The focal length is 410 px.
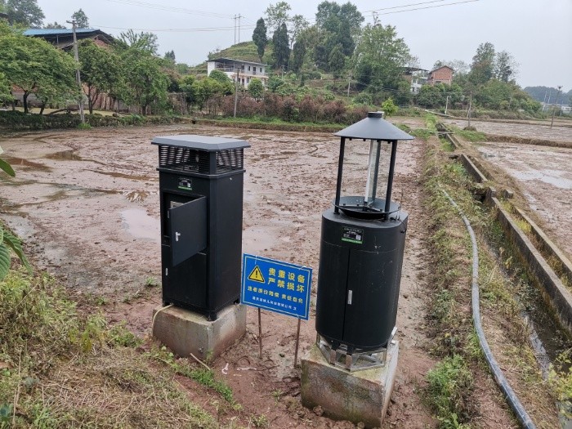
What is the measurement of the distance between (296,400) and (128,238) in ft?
15.8

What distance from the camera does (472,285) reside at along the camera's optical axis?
500 cm

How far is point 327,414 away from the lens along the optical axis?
10.5 ft

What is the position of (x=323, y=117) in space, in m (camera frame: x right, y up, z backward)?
(3.18, 8.31, -34.84)

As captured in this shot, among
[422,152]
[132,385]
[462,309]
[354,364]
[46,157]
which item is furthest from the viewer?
[422,152]

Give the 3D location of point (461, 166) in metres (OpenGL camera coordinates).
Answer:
(6.71, 1.85, -15.62)

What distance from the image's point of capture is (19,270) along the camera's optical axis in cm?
417

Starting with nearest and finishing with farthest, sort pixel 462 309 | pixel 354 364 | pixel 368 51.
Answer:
1. pixel 354 364
2. pixel 462 309
3. pixel 368 51

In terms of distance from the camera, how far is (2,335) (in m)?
2.36

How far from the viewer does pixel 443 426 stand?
3.05 meters

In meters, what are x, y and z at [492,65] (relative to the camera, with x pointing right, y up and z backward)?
(35.85, 25.84, -70.88)

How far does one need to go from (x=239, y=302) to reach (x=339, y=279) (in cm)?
137

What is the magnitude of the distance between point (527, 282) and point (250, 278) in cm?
555

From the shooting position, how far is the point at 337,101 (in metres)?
35.1

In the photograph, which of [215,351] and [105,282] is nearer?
[215,351]

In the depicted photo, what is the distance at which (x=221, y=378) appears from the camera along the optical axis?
11.5ft

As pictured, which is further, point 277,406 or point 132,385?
point 277,406

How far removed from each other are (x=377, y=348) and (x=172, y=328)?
6.16 ft

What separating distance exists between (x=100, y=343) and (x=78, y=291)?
2.51 meters

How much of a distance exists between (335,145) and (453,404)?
71.8 feet

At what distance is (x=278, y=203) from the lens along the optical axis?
10.2m

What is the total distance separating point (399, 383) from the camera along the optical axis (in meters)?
3.64

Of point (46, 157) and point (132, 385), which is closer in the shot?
point (132, 385)
